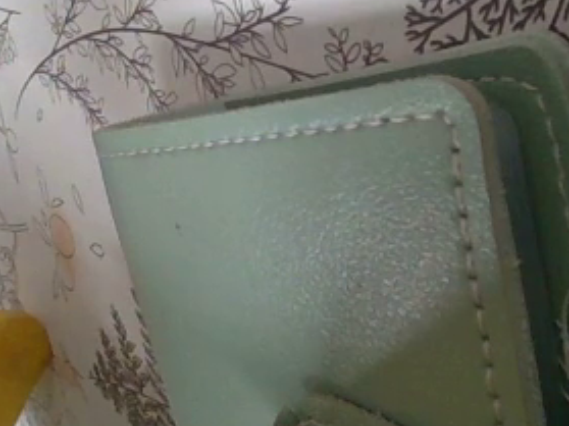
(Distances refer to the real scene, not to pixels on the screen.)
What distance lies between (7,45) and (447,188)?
0.145m

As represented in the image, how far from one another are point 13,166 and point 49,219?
0.021 m

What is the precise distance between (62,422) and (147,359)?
2.96 inches

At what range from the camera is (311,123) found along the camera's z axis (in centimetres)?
8.1

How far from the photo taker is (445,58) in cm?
8.0

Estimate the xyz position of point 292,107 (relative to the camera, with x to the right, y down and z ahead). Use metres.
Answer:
(0.001, -0.011, 0.082)

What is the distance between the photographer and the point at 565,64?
7.0 cm

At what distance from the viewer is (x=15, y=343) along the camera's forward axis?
0.711ft

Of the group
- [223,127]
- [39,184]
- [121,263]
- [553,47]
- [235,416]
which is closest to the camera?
[553,47]

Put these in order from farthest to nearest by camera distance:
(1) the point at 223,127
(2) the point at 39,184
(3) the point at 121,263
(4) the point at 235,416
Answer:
(2) the point at 39,184 → (3) the point at 121,263 → (4) the point at 235,416 → (1) the point at 223,127

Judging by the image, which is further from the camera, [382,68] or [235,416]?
[235,416]

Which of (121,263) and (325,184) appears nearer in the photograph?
(325,184)

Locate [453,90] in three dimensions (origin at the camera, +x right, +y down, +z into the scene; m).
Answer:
(0.014, -0.010, 0.068)

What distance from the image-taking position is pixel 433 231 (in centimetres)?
7.4

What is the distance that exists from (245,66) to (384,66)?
30mm

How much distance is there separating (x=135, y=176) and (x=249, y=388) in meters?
0.033

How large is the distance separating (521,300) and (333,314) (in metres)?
0.023

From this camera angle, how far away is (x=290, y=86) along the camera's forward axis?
0.105 meters

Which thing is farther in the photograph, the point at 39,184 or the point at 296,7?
the point at 39,184

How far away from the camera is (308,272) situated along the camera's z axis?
0.292ft

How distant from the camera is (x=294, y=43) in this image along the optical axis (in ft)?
0.346

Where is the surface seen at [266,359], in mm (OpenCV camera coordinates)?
(-2, 18, 101)

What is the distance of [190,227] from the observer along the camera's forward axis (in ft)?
0.341
